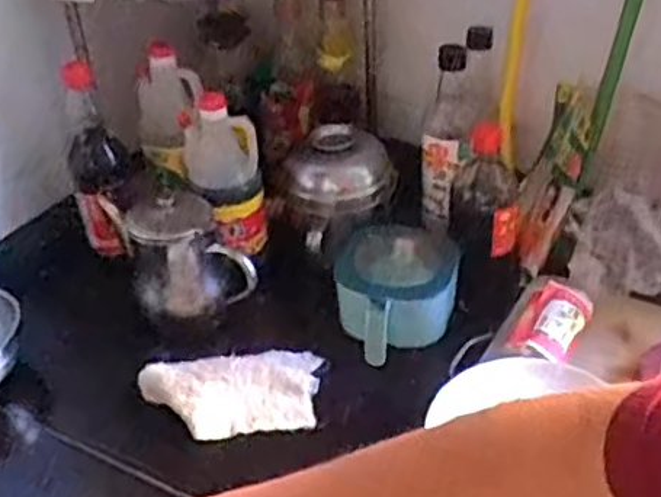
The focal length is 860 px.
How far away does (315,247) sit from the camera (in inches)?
38.55

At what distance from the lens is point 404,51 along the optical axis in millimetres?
1105

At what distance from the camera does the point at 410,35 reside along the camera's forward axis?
3.584ft

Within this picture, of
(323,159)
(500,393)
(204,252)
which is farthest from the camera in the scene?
(323,159)

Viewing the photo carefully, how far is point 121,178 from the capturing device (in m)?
0.977

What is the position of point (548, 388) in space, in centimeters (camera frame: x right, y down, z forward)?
(20.9, 13.4, 80.2)

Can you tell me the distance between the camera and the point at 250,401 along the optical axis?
828 millimetres

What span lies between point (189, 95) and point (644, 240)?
55.7 cm

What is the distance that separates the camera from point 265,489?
1.277 feet

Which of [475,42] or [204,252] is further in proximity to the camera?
[475,42]

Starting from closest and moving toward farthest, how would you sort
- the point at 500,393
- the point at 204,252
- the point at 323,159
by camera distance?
the point at 500,393, the point at 204,252, the point at 323,159

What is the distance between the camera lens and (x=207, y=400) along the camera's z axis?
0.827 meters

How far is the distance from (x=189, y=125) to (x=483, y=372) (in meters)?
0.425

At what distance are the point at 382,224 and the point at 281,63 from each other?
0.951 feet

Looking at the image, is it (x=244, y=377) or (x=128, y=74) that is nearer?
(x=244, y=377)

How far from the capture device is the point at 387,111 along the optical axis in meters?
1.163

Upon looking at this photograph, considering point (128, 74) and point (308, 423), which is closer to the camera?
point (308, 423)

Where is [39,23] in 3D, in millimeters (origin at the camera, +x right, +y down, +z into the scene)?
(-319, -247, 987)

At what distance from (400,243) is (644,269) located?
0.895 feet

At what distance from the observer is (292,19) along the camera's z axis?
108.7 cm

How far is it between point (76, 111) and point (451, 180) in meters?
0.430

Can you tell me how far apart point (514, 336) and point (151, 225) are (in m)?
0.401

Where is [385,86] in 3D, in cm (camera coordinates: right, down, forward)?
(7.4, -21.4, 114.2)
